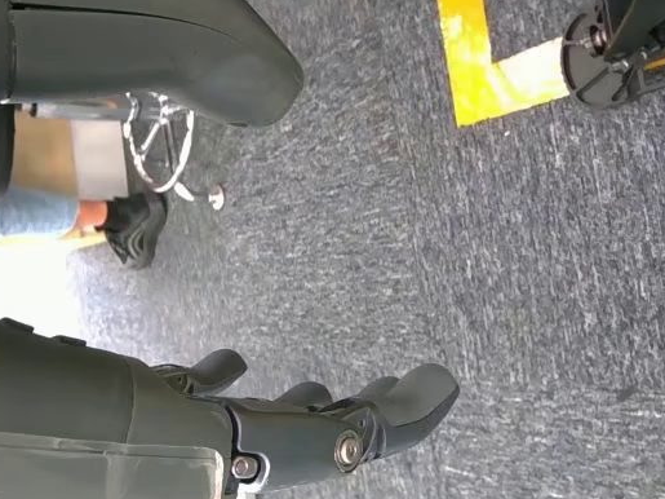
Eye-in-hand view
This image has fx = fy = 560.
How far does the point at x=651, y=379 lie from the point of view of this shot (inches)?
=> ~23.1 inches
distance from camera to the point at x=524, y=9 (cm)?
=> ~64.2 centimeters
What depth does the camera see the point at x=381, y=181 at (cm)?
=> ~83.3 centimeters
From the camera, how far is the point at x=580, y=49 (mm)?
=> ~586 millimeters
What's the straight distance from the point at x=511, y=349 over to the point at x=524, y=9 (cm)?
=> ~40.2 centimeters
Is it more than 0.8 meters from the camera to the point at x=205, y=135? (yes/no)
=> Yes
